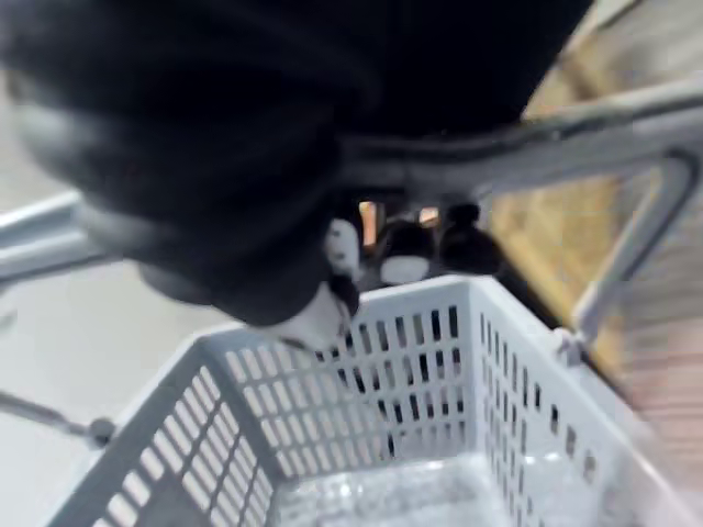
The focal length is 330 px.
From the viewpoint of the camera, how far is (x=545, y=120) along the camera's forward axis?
2.53 inches

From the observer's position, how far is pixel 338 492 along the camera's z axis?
0.332 meters

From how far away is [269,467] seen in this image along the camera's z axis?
337mm

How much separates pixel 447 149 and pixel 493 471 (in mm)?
315

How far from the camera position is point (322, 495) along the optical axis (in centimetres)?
33.3

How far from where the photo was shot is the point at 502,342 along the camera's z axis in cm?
22.1

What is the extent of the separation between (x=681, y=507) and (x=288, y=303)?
0.145 meters

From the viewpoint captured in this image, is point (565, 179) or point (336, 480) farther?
point (336, 480)

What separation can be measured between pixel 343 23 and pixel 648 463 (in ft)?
0.542

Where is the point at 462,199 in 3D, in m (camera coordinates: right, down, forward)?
(0.025, -0.016, 0.069)

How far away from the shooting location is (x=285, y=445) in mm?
344

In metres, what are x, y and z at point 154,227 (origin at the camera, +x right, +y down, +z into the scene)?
(-0.033, -0.008, 0.057)

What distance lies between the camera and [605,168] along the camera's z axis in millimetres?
64

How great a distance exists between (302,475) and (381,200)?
0.361 meters

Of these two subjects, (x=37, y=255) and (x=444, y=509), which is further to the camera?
(x=444, y=509)

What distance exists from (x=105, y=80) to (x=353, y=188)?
1.75 inches

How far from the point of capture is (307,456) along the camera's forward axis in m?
0.352

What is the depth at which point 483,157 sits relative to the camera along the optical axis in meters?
0.063

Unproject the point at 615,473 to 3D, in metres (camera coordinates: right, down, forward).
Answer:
(0.106, 0.077, 0.127)

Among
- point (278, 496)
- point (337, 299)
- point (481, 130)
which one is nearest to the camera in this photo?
point (481, 130)

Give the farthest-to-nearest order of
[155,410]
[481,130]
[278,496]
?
[278,496] > [155,410] > [481,130]

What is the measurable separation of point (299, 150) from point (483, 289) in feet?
0.727
